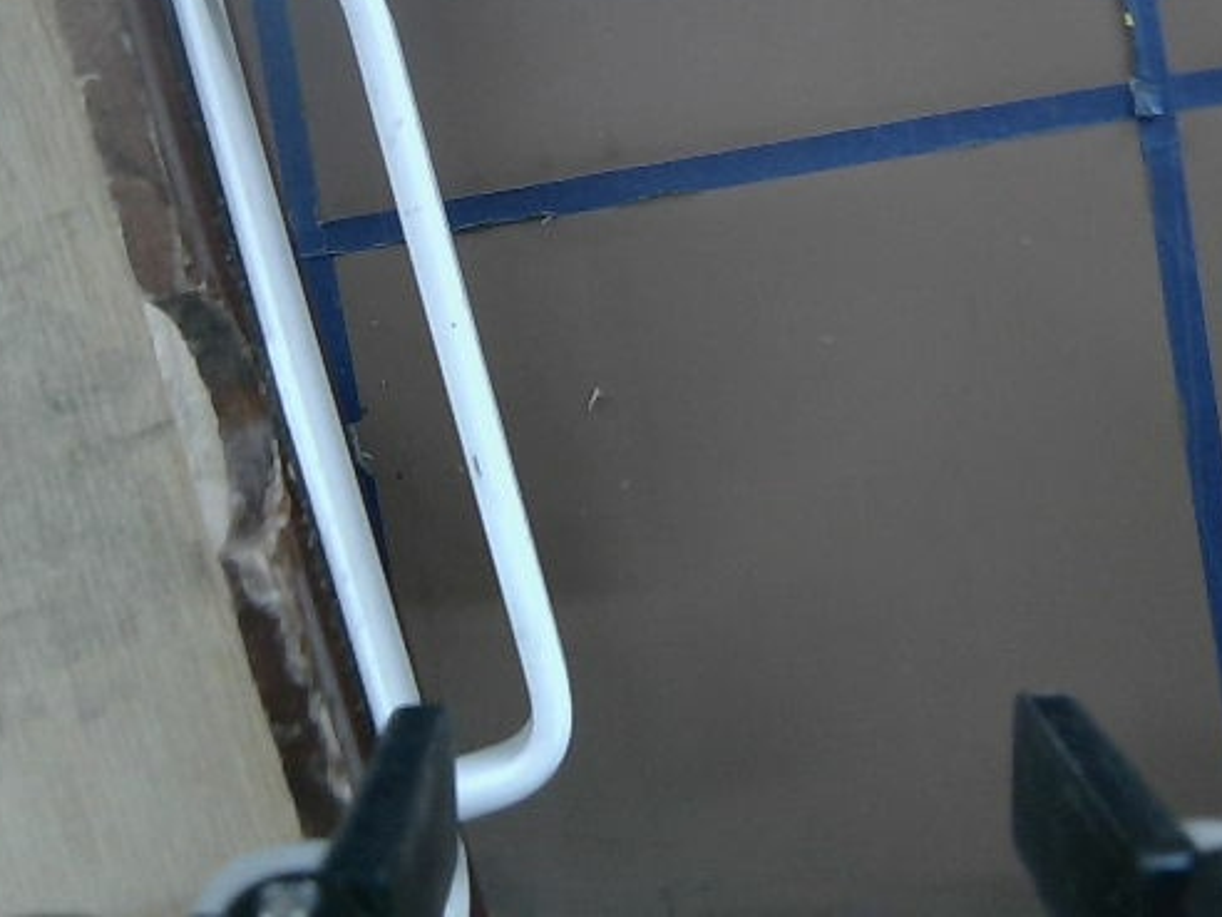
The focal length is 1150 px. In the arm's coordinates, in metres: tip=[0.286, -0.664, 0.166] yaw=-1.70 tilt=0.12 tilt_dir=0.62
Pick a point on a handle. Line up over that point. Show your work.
Handle: at (493, 774)
Where the gripper would land: (739, 518)
Offset right in the picture ≈ -0.044 m
Offset up in the picture ≈ -0.024 m
Picture right, in the arm's axes = (cos(yaw), sin(yaw)) = (cos(-1.70), sin(-1.70)) = (-0.129, -0.992)
Picture up, in the arm's axes = (-sin(yaw), cos(yaw)) = (0.992, -0.129)
Move = offset right · picture right + offset up · picture up = -0.044 · (-0.129, -0.992) + (-0.024) · (0.992, -0.129) = (-0.018, 0.047) m
New position = tip + move = (0.286, -0.664) + (-0.018, 0.047) = (0.268, -0.617) m
Distance to move = √((-0.018)² + 0.047²) = 0.050 m
Lined up already (within 0.02 m)? 0.050 ≥ 0.02, so no
